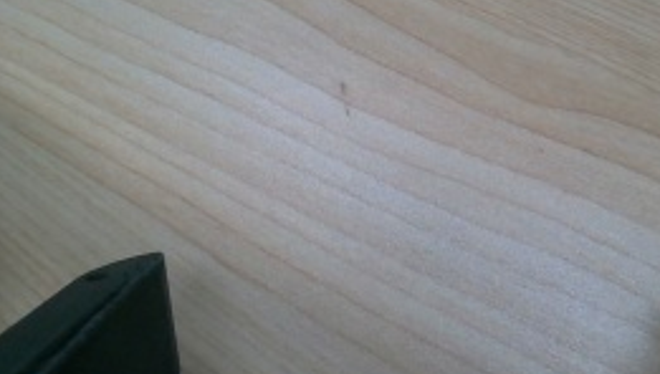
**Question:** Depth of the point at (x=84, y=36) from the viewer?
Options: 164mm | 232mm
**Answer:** 164mm

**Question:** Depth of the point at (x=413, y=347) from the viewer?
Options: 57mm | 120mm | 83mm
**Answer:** 120mm

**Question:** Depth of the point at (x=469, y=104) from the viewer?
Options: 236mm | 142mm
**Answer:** 142mm

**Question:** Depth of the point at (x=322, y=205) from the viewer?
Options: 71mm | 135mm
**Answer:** 135mm

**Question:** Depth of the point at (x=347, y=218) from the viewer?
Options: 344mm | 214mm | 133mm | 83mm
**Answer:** 133mm

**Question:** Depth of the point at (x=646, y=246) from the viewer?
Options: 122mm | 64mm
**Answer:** 122mm

